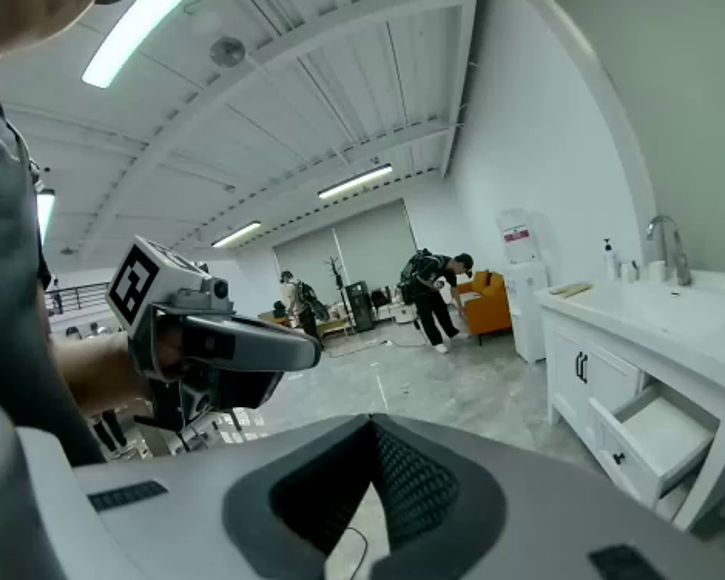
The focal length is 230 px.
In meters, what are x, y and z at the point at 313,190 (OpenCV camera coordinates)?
(-0.850, -1.729, 3.881)

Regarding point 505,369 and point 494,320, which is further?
point 494,320

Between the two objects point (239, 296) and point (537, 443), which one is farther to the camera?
point (239, 296)

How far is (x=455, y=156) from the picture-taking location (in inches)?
131.41

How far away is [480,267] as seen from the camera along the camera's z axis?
3736mm

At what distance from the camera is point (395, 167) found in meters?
3.911

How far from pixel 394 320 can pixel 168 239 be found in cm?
466.7

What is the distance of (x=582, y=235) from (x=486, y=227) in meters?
1.994

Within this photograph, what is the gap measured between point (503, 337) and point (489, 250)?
4.322ft

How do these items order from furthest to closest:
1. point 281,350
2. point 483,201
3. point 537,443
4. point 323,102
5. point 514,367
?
point 483,201
point 323,102
point 514,367
point 537,443
point 281,350

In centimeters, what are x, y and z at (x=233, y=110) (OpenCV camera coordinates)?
(-116.3, -161.4, 167.3)

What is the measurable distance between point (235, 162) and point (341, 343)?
3.313 metres

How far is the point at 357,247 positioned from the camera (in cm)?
459.8

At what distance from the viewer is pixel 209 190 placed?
2.810m

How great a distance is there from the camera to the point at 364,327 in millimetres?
4631

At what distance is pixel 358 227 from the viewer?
4553 millimetres

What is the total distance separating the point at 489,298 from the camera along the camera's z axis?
7.530 feet

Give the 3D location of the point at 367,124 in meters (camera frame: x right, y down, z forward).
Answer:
(0.046, -2.028, 2.535)

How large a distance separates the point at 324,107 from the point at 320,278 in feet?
10.294

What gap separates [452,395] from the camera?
65.79 inches

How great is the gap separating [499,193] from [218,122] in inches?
113.63

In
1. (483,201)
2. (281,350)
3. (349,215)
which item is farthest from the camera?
(349,215)
